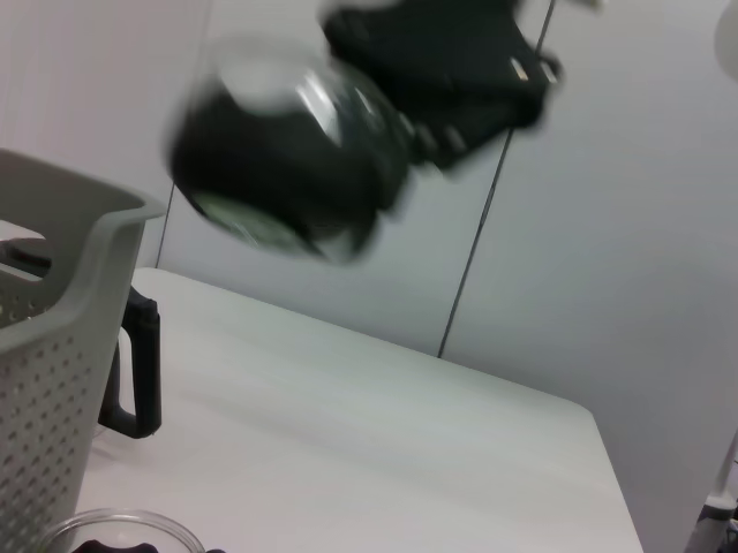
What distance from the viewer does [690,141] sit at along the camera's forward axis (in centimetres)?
79.5

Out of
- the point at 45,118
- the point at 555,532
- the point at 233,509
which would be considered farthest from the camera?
the point at 45,118

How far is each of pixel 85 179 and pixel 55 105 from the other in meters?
0.347

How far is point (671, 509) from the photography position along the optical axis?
87.1 cm

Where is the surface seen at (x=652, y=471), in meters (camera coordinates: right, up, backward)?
(0.354, -0.234, -0.866)

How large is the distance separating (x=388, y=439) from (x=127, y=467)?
0.748 feet

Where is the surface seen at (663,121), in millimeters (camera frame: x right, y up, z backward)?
(339, 179, -796)

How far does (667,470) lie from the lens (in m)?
0.863

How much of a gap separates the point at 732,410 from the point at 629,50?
1.438 feet

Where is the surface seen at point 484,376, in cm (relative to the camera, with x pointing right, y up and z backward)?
(14.7, -11.5, -84.1)

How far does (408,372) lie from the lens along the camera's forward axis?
30.79 inches

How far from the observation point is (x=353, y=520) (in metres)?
0.474

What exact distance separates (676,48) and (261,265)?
1.783 feet

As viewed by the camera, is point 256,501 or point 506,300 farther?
point 506,300

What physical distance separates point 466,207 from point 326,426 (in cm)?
36.3

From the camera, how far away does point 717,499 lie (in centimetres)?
183.9

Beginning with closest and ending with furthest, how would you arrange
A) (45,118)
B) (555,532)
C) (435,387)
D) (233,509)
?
1. (233,509)
2. (555,532)
3. (45,118)
4. (435,387)

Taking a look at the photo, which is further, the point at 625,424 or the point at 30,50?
the point at 625,424

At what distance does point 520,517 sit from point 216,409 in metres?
0.254

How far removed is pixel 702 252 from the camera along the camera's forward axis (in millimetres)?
814

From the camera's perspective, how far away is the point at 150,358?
1.477 feet

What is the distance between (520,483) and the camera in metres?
0.598

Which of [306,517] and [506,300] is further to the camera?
[506,300]
